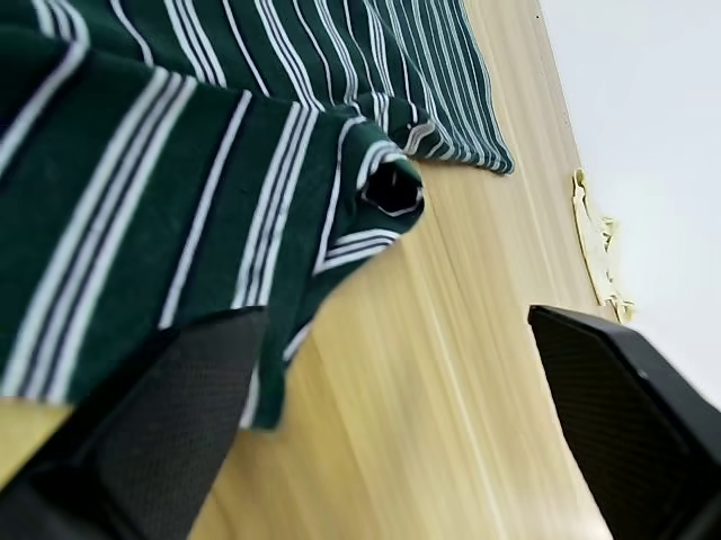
<question>Q: distance between point (336, 451) and the sleeve near (145, 191)?</question>
<answer>110 millimeters</answer>
<question>Q: distance between point (117, 39) and point (345, 124)?</question>
<answer>77 millimeters</answer>
<question>Q: distance between point (509, 458) and point (573, 425)?</question>
<answer>183 millimeters</answer>
<question>Q: distance between point (247, 421) and point (453, 395)?</question>
<answer>132 millimeters</answer>
<question>Depth estimate for the sleeve near (145, 191), please.</question>
<answer>95 millimeters</answer>
<question>which is deeper point (117, 39) or point (336, 451)</question>
<answer>point (336, 451)</answer>
<question>Which one's nearer, point (345, 124) or point (573, 425)?</question>
<answer>point (573, 425)</answer>
<question>Find the depth of point (509, 458).</question>
<answer>236 millimeters</answer>
